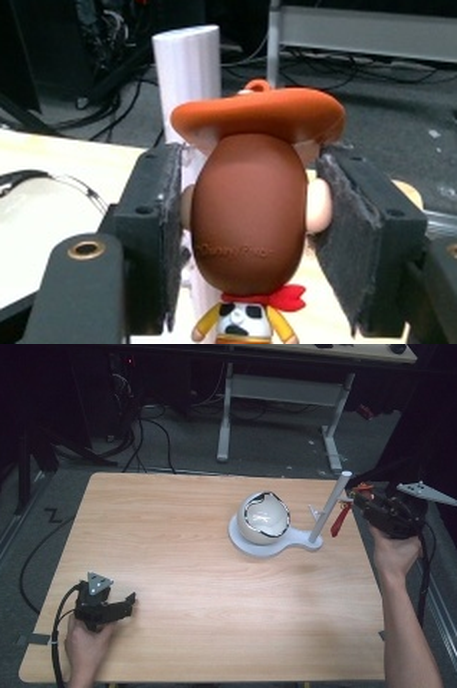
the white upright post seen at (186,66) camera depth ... 127 millimetres
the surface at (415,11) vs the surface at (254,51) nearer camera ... the surface at (415,11)
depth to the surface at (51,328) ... 52 millimetres
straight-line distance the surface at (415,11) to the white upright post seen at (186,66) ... 1881 millimetres
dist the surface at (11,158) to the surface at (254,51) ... 1668 millimetres
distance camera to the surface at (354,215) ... 78 millimetres
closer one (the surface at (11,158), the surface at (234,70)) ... the surface at (11,158)
